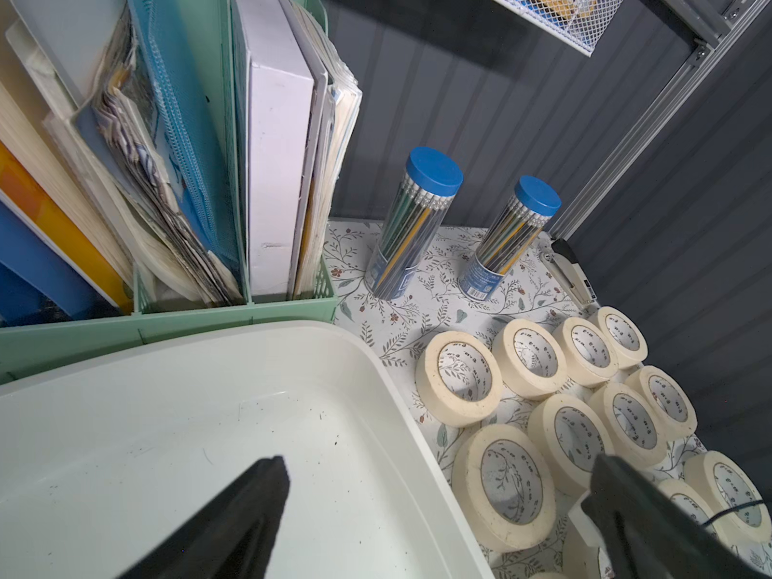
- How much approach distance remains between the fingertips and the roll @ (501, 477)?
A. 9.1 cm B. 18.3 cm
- B
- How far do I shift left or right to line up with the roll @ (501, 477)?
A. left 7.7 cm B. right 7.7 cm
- B
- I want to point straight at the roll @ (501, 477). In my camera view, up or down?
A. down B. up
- A
